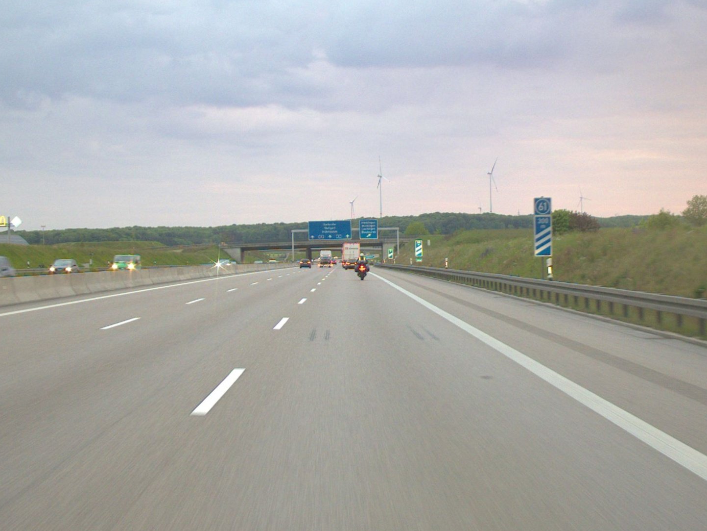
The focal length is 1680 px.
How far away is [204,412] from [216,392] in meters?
1.99

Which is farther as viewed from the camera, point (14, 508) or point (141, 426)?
point (141, 426)

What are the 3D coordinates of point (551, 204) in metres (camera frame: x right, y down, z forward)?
(7.33, -2.23, 62.28)

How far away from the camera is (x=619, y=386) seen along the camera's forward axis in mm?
18726

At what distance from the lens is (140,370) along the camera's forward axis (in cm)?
2109

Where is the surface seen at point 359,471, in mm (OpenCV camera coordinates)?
(43, 1394, 11428)

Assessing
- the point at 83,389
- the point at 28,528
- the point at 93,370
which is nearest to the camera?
the point at 28,528

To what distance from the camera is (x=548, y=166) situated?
204 feet

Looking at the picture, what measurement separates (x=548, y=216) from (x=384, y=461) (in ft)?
165

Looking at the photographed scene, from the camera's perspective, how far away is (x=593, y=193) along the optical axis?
203ft

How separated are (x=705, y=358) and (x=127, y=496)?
1475 centimetres

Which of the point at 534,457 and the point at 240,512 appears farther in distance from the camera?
the point at 534,457

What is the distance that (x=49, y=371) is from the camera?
2078 cm

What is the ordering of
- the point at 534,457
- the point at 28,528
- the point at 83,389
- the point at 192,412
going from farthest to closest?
the point at 83,389 → the point at 192,412 → the point at 534,457 → the point at 28,528

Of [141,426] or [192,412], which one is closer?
[141,426]

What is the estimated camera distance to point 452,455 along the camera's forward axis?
40.9ft

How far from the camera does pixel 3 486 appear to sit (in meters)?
10.8

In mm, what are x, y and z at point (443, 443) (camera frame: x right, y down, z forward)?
(705, 1388, 13177)

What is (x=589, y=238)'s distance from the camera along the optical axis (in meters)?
74.9

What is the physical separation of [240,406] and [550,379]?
4.88 metres

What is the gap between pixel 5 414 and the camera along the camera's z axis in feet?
50.8

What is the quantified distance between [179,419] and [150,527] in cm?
586

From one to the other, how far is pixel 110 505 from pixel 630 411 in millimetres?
7207
